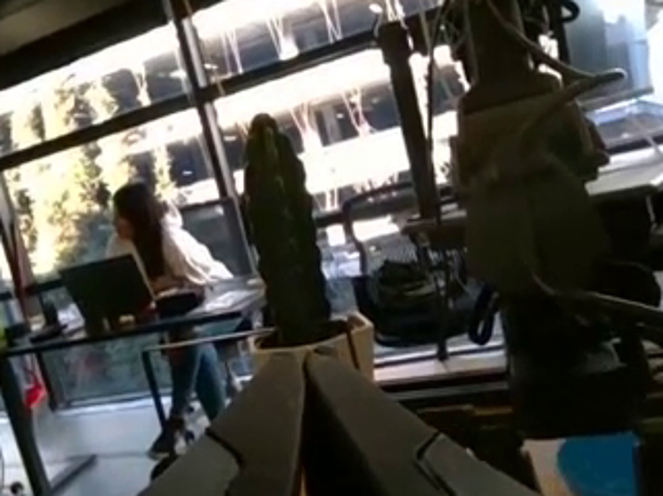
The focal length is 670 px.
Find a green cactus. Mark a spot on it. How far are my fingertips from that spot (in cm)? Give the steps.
Where the fingertips would meet: at (303, 377), depth ≈ 11.0 cm
Green cactus: at (279, 203), depth ≈ 69.2 cm
Forward = object depth − fingertip depth = 69.2 − 11.0 = 58.2 cm
Right of the fingertips ≈ 2.9 cm
Down from the fingertips ≈ -7.8 cm
Distance = √(forward² + right² + down²) = √(58.2² + 2.9² + (-7.8)²) = 58.8 cm
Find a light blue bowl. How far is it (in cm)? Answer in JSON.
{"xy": [595, 459], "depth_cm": 52.2}
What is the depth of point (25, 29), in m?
3.489
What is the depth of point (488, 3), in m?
0.469
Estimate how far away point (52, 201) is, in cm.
384.9
